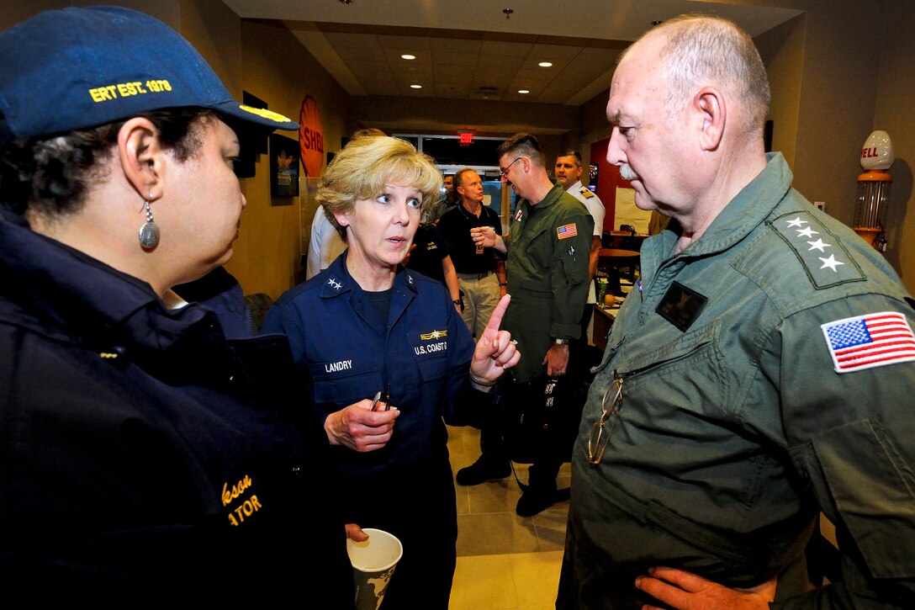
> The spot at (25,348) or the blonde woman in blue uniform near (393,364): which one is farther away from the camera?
the blonde woman in blue uniform near (393,364)
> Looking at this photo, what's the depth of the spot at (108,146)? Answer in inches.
31.7 inches
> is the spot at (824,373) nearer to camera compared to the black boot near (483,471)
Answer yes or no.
yes
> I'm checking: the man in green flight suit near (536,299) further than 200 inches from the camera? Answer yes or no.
no
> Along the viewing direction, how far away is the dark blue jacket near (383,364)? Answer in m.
1.393 meters
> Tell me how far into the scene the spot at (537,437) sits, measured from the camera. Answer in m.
2.239 meters
